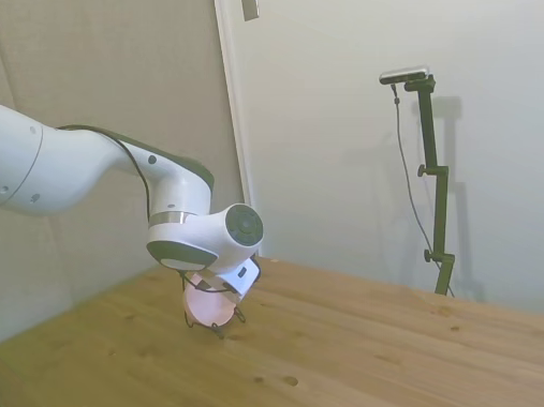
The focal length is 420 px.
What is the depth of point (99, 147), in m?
0.547
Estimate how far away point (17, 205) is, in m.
0.471
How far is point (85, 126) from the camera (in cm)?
56.3
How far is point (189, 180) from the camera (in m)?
0.675
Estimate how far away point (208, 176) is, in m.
0.707
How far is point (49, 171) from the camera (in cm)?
47.0
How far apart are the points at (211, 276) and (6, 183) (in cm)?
38.4
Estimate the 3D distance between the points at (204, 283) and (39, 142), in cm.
48.3
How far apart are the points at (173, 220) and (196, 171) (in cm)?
9.5
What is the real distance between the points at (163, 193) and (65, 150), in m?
0.193
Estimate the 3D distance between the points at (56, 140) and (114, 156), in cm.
9.4
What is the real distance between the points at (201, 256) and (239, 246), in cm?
6.1
